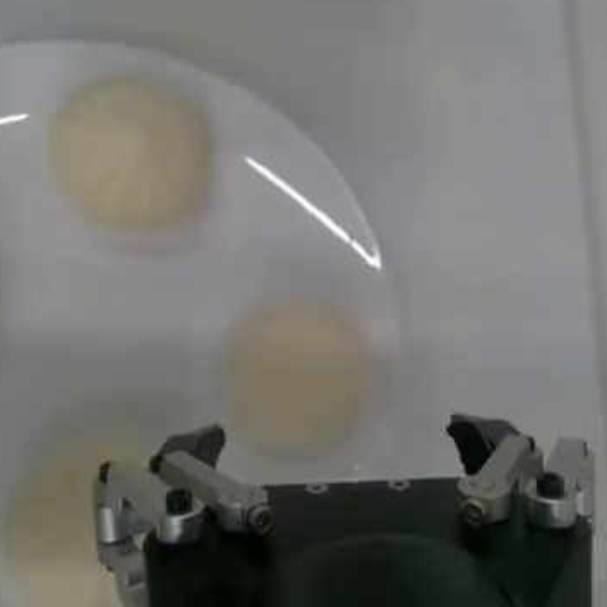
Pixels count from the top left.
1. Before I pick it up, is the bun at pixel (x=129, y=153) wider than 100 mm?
no
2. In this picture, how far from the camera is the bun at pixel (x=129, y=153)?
Roughly 30.8 cm.
